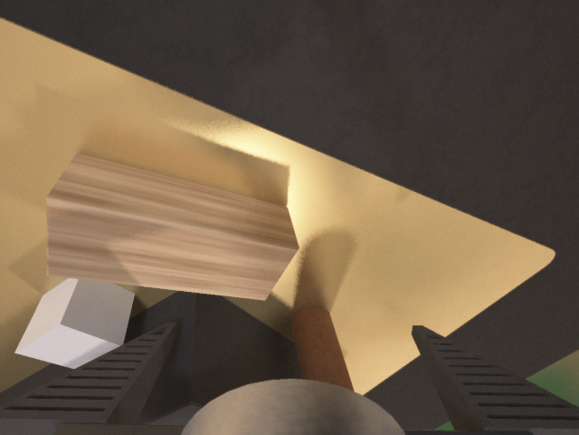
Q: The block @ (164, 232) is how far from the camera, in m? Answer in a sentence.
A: The block @ (164, 232) has a depth from the camera of 0.098 m.
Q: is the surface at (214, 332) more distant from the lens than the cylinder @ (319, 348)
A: no
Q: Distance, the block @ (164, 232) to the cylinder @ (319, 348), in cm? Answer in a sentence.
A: Between the block @ (164, 232) and the cylinder @ (319, 348), the distance is 11.7 cm.
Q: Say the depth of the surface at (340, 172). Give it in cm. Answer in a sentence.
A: The distance from the camera to the surface at (340, 172) is 12.8 cm.
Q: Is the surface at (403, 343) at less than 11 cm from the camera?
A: no
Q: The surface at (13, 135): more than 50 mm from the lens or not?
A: yes
